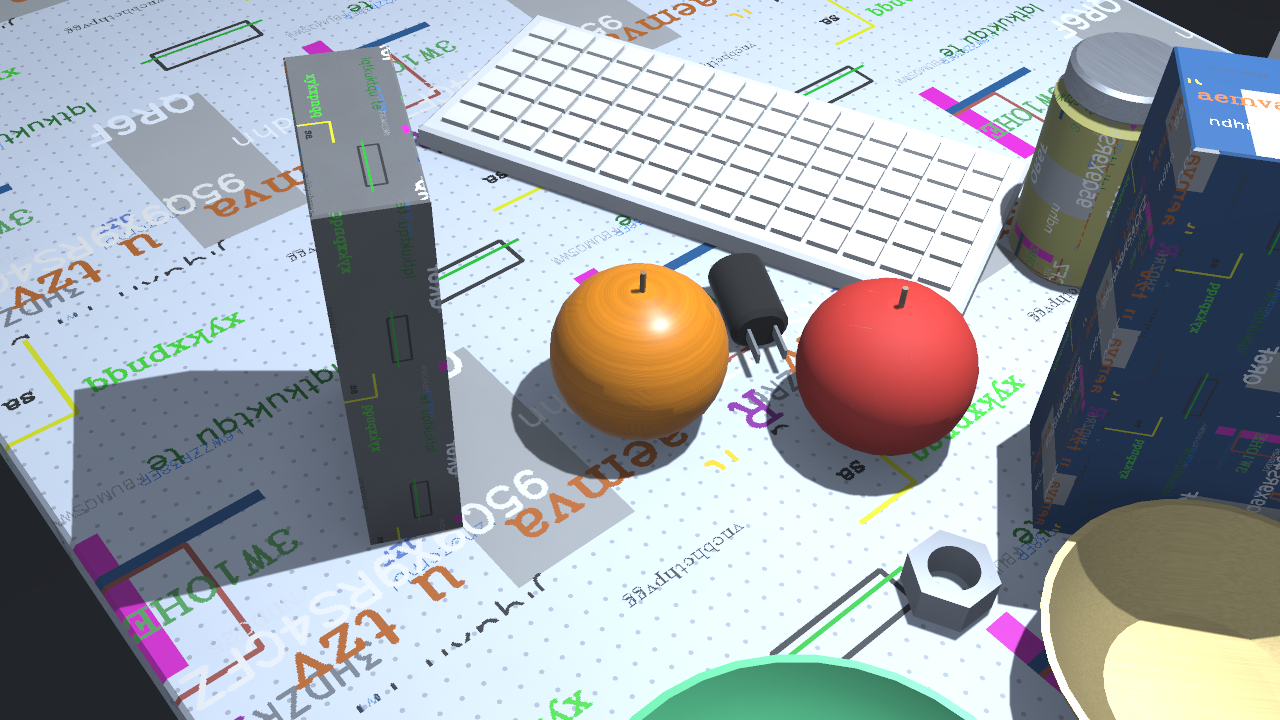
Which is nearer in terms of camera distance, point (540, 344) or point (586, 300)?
point (586, 300)

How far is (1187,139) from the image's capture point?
409mm

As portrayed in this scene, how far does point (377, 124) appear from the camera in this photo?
1.426 feet

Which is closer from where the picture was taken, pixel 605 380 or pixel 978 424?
pixel 605 380

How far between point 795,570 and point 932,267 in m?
0.184

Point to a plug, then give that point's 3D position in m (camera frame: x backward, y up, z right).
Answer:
(748, 302), at (-0.596, 0.026, 0.050)

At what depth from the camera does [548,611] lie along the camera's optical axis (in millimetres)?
505

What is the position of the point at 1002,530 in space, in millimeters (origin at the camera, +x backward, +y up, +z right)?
(-540, -71, 150)

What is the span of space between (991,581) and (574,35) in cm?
41.3

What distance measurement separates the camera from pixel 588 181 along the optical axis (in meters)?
0.669

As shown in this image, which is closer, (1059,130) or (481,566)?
(481,566)

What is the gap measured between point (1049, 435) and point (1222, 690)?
0.116m

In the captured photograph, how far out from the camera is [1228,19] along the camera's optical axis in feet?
7.110

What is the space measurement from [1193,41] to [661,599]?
53.7 centimetres

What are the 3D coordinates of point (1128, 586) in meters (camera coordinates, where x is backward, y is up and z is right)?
(-0.509, -0.088, 0.191)

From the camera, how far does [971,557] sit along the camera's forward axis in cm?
51.2

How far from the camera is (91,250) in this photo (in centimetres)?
63.8

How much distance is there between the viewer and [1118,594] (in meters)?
0.507

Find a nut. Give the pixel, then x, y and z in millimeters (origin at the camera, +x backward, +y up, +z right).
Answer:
[956,562], at (-519, -81, 126)
